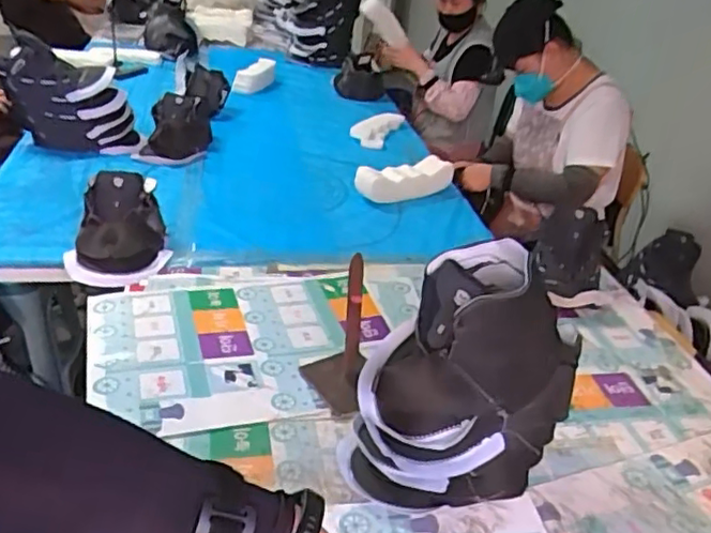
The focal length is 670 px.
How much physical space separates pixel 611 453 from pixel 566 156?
1.358 meters

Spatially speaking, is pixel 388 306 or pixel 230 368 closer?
pixel 230 368

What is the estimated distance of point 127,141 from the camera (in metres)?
1.885

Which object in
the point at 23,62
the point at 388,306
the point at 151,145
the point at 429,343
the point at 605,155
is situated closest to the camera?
the point at 429,343

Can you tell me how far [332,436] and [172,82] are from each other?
5.270 ft

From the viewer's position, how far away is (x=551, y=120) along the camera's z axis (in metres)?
2.207

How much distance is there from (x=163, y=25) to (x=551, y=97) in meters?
1.428

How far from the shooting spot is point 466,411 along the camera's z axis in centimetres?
82.0

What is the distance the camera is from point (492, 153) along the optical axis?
238.7 centimetres

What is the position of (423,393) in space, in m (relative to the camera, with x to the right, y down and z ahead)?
(0.083, 0.155, 0.824)

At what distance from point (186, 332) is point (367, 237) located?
58.4 cm

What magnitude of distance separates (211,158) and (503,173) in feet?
2.889

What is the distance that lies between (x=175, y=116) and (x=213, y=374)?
911mm

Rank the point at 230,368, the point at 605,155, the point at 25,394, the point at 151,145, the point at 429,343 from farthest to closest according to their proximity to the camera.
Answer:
the point at 605,155, the point at 151,145, the point at 230,368, the point at 429,343, the point at 25,394

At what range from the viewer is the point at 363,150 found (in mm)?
2177

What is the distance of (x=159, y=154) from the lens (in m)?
1.791

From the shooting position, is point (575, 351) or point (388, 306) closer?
point (575, 351)

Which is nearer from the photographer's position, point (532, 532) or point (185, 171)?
point (532, 532)

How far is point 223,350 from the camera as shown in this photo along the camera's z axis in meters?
1.139

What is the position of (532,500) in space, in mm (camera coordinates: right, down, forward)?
(243, 321, 922)

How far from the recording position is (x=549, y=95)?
2.163 m

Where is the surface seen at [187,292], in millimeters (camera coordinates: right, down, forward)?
(-316, 49, 1267)

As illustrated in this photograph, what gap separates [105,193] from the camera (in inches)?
53.22
